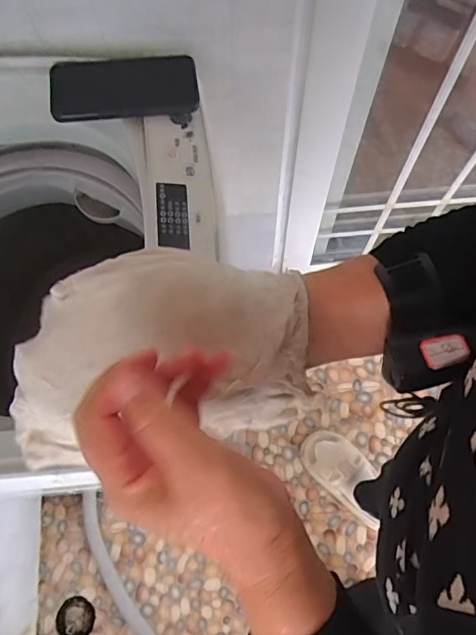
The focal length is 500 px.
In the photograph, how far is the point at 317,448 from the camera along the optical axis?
128.7 cm

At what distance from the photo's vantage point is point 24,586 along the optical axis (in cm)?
114.7

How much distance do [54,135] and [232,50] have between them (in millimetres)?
257

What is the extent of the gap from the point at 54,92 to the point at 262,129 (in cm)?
32.6

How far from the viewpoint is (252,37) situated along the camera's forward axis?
61.9 centimetres

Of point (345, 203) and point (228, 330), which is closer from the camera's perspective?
point (228, 330)

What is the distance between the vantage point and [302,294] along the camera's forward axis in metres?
0.341

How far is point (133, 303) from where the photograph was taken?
0.335 metres

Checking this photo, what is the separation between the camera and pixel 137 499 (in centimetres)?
23.9

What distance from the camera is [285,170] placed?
2.988ft

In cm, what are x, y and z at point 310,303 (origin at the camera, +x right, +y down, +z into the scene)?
(4.9, -0.9, 34.0)

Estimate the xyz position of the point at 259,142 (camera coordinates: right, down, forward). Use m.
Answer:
(0.035, -0.287, 0.828)

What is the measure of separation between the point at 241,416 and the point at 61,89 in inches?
18.40

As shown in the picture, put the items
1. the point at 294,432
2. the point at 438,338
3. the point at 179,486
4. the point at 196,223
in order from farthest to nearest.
the point at 294,432, the point at 196,223, the point at 438,338, the point at 179,486

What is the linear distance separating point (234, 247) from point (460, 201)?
0.535 meters

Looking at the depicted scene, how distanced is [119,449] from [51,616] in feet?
4.064

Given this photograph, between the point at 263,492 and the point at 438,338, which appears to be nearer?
the point at 263,492

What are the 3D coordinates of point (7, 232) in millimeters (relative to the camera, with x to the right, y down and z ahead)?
(-396, -145, 865)

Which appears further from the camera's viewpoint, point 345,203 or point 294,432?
point 294,432

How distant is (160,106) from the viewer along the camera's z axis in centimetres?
60.2

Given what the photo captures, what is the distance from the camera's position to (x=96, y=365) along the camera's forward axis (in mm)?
341

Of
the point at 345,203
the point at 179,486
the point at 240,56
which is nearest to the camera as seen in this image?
the point at 179,486

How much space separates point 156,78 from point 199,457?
53.1 centimetres
